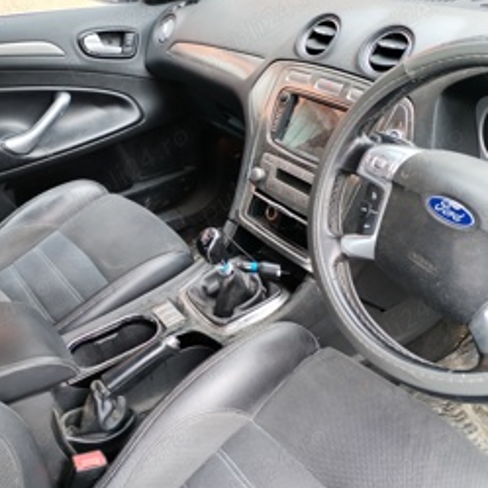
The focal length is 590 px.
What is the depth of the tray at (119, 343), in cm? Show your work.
Edges: (74, 361), (157, 324)
Physical span ≈ 15.0 cm
Span in pixels = sqrt((157 - 74)^2 + (361 - 324)^2) = 91 px
Distance = focal length * physical span / span in pixels = 590 * 15.0 / 91 = 97.3 cm
